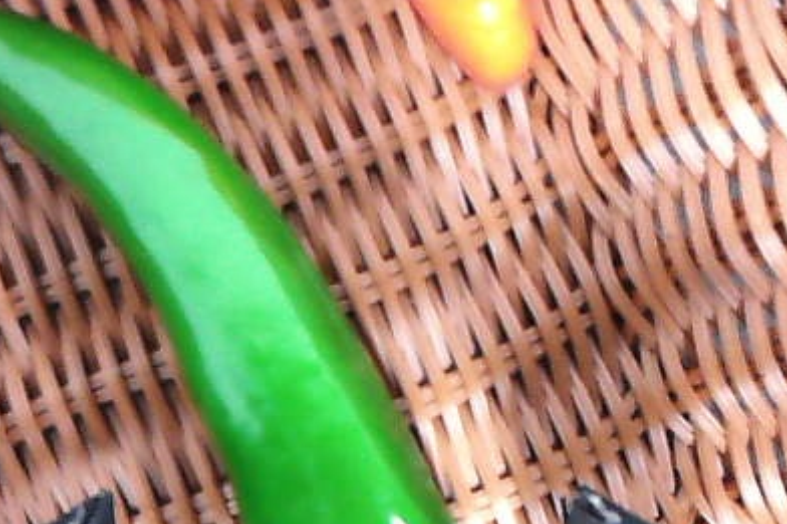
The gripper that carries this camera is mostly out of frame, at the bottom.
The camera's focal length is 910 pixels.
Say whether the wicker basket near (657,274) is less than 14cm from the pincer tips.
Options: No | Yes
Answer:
Yes
